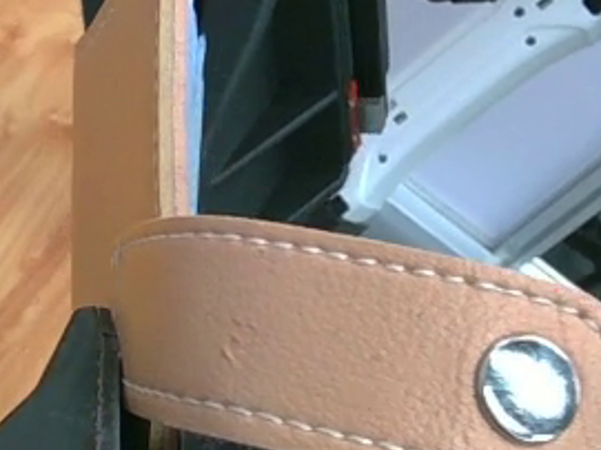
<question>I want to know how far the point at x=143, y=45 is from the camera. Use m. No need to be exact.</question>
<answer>I'd estimate 0.13 m.</answer>
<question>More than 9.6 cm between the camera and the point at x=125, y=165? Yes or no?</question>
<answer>yes</answer>
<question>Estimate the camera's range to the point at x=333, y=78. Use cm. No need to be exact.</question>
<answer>About 23 cm from the camera.</answer>
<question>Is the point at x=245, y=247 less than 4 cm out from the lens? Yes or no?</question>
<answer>no</answer>
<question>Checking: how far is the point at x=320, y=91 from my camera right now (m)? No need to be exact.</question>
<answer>Roughly 0.23 m.</answer>
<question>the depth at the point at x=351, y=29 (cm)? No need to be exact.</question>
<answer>About 24 cm.</answer>
